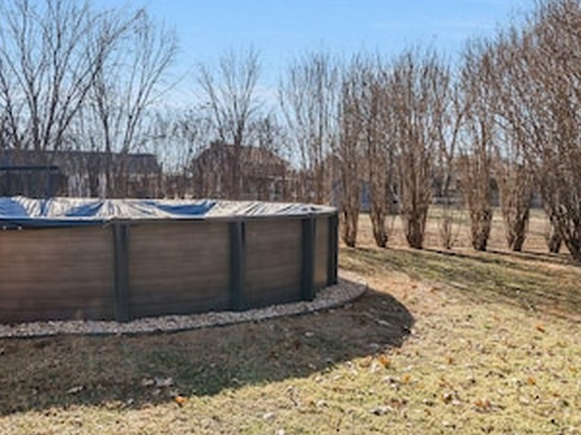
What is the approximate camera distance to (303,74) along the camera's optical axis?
1316cm

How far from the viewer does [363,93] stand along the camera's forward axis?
12798mm

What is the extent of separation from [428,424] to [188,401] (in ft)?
4.44

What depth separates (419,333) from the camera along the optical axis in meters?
5.63

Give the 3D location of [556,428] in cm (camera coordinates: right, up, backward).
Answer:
(142, -114, -367)

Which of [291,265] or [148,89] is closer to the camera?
[291,265]

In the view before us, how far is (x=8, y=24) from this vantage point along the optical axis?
1387cm

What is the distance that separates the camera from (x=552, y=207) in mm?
12058

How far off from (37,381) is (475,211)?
34.9ft

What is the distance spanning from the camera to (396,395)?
4013 millimetres

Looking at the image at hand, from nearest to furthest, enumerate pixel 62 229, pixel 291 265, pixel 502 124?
pixel 62 229
pixel 291 265
pixel 502 124

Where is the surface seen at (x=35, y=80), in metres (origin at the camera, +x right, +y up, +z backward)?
(-6.16, 3.33, -14.15)

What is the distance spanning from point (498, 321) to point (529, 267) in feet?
16.3

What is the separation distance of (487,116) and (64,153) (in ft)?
30.7

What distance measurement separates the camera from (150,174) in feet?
46.6

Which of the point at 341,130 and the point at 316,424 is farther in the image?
the point at 341,130

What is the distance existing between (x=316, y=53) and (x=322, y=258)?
281 inches

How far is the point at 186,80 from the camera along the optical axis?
14588 mm

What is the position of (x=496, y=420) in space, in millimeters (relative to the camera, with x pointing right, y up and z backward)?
(1127, -1126, -3712)

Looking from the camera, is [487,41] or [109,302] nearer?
[109,302]

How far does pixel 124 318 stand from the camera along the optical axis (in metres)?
5.11

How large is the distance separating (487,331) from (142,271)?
3.12 metres

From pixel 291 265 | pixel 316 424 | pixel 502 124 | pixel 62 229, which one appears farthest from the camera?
pixel 502 124
